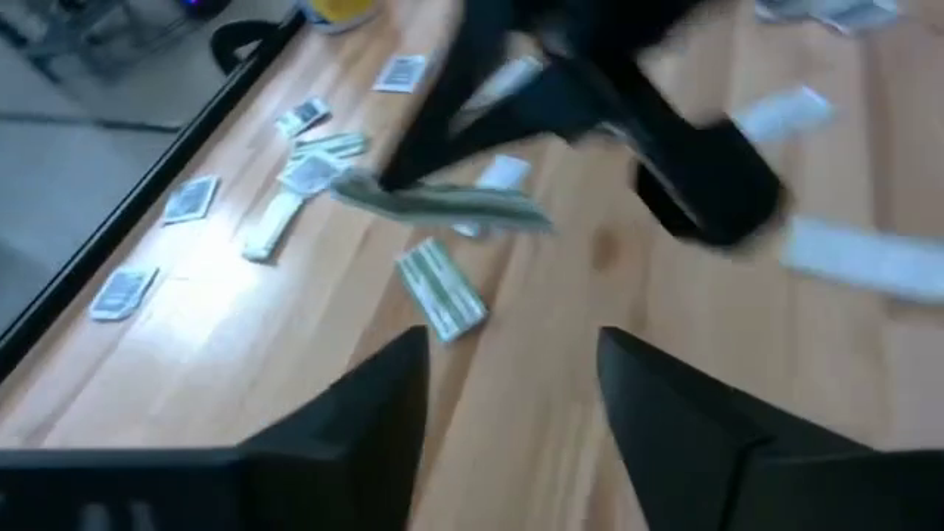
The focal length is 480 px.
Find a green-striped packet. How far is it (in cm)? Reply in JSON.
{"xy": [450, 303], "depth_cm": 34.2}
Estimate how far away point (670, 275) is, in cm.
31.2
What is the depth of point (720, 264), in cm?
30.7
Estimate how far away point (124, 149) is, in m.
2.517
